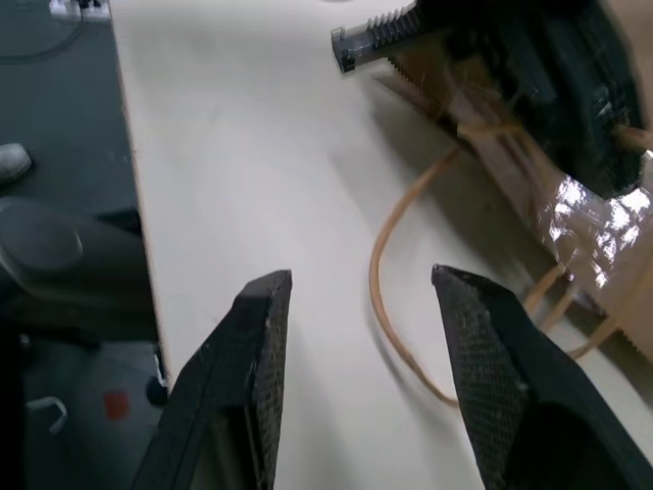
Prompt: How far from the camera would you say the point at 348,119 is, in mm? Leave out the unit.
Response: 213

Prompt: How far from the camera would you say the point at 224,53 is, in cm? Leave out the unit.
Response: 22.9

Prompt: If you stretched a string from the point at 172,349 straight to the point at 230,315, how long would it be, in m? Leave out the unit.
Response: 0.081

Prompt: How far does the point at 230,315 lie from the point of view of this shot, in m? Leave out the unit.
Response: 0.076

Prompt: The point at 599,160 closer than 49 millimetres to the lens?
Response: Nope.

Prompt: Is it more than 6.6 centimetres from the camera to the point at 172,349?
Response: Yep.

